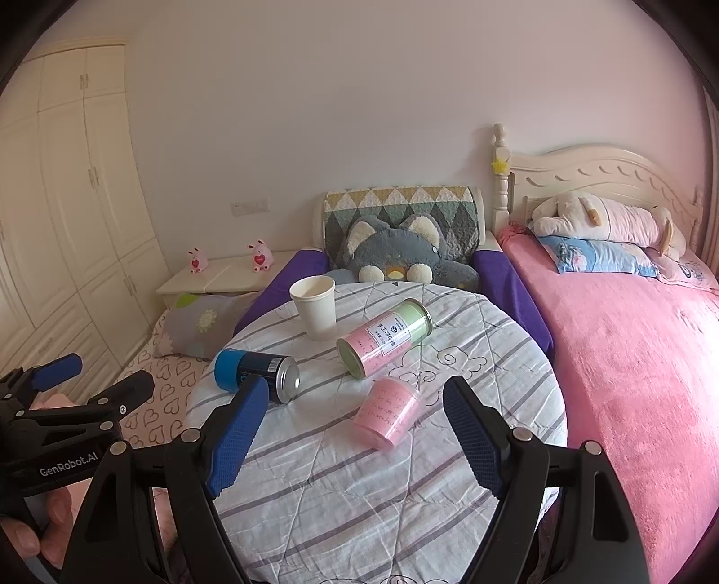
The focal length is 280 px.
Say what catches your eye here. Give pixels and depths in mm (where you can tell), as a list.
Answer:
- pink bed [629, 382]
- pink cup [387, 418]: 264 mm
- round striped table [341, 494]: 240 mm
- white paper cup [314, 307]: 418 mm
- grey plush cushion [404, 256]: 989 mm

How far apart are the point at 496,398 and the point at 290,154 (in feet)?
4.42

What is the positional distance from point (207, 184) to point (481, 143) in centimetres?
148.8

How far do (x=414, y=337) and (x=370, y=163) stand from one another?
105.2 centimetres

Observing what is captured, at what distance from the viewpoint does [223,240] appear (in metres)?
1.56

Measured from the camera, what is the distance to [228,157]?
125.4 centimetres

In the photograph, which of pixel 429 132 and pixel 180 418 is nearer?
pixel 180 418

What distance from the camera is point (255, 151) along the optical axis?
47.87 inches

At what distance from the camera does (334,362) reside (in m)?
0.41

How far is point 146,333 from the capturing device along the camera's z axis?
1.60m

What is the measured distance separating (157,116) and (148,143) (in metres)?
0.21

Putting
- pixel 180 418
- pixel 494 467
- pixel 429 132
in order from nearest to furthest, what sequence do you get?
1. pixel 494 467
2. pixel 180 418
3. pixel 429 132

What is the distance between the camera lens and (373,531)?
0.20m

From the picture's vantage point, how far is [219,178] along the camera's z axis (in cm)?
133.7

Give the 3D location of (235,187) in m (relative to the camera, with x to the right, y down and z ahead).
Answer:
(-0.671, -0.680, 1.356)

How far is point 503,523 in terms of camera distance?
0.04 m

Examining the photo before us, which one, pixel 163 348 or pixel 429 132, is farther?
pixel 163 348

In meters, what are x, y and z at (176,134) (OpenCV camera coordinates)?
(-1.093, -1.069, 1.194)
